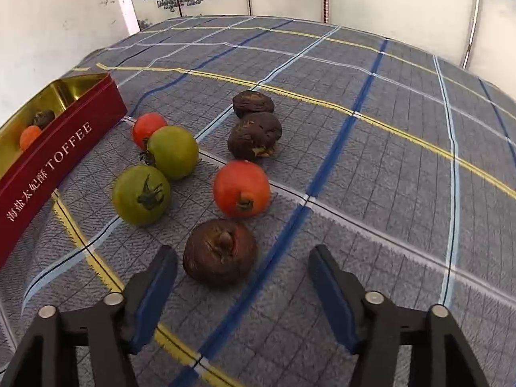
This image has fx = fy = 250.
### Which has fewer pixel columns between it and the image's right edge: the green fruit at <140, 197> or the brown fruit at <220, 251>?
the brown fruit

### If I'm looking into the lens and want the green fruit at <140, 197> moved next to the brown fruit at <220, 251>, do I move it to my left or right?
left

